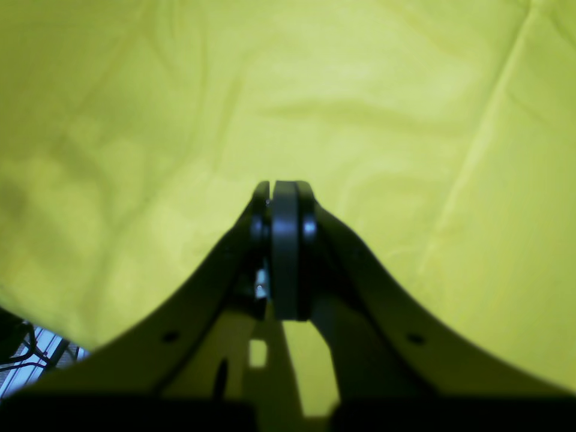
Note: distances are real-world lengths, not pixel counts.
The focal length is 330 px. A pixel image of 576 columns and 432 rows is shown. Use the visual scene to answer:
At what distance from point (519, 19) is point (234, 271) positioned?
377 mm

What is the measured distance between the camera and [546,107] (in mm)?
301

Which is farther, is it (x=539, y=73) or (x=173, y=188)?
(x=539, y=73)

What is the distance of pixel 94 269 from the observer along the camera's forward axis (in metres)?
0.178

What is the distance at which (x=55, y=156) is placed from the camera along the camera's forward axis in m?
0.178

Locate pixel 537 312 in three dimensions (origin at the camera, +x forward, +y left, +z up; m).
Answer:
(0.271, -0.208, -0.080)

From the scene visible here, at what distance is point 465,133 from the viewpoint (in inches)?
10.46

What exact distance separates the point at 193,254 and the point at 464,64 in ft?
0.872

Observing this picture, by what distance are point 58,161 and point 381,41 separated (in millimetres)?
233

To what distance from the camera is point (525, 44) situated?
11.88 inches

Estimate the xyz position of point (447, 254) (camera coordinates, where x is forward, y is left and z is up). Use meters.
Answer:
(0.248, -0.121, -0.029)

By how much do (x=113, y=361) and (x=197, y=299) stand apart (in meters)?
0.020

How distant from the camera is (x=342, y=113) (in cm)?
23.4

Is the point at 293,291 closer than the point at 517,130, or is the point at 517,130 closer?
the point at 293,291

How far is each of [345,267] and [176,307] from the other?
38 millimetres

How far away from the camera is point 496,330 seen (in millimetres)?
256

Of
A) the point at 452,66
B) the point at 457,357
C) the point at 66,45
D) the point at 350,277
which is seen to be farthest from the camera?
the point at 452,66

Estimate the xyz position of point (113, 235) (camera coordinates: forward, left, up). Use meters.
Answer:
(0.183, 0.097, -0.011)

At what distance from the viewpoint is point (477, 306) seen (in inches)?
9.91

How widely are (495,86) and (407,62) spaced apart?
0.301 feet

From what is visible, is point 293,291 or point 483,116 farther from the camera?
point 483,116

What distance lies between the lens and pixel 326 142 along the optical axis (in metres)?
0.228

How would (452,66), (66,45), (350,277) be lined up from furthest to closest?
1. (452,66)
2. (66,45)
3. (350,277)
